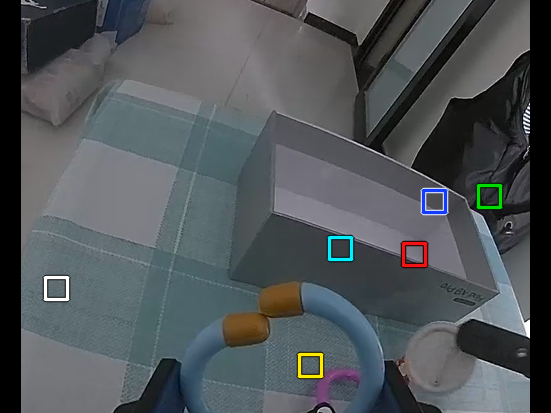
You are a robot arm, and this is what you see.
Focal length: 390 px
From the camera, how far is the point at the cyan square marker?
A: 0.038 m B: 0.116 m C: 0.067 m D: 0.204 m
D
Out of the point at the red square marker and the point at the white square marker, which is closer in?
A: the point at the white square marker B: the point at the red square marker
A
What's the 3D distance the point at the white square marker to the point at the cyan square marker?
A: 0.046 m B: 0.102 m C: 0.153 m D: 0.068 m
C
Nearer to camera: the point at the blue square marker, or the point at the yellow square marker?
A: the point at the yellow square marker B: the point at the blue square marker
A
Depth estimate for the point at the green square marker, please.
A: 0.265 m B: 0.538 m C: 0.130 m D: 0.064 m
B
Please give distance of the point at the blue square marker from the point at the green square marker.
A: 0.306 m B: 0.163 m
A
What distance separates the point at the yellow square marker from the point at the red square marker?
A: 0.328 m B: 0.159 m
B
